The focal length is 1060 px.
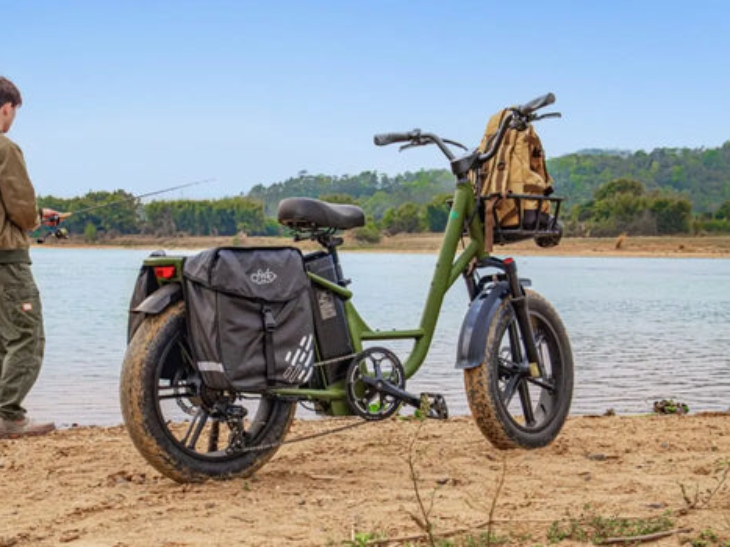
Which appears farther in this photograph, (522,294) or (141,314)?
(522,294)

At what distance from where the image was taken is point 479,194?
5888mm

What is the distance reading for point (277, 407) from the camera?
5155mm

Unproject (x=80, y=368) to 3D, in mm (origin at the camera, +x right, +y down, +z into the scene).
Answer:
(-3042, 1012, 11312)

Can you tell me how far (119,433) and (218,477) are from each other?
1945 millimetres

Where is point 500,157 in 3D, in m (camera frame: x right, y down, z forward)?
(0.75, -0.64, 5.89)

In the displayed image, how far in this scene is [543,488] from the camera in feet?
16.0

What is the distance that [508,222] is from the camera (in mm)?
5880

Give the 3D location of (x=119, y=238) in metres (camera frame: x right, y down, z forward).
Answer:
(-16.13, -2.31, 69.57)

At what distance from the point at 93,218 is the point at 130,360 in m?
60.3

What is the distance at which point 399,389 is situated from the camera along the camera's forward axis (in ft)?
17.1

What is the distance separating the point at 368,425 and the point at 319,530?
9.18 ft

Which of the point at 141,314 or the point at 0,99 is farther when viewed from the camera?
the point at 0,99

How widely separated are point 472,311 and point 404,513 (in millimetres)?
1770

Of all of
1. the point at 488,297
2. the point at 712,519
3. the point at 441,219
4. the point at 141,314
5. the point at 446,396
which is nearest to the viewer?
the point at 712,519

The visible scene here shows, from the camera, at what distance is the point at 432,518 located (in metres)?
4.16

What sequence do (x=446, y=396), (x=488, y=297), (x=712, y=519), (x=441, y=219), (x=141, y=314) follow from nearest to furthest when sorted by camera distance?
(x=712, y=519)
(x=141, y=314)
(x=488, y=297)
(x=446, y=396)
(x=441, y=219)

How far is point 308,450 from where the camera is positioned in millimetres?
5971

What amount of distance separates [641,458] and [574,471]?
585 millimetres

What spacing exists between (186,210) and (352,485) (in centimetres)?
6054

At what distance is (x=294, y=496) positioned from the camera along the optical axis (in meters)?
4.69

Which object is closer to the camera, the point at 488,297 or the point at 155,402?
the point at 155,402

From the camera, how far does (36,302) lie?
6.47 m
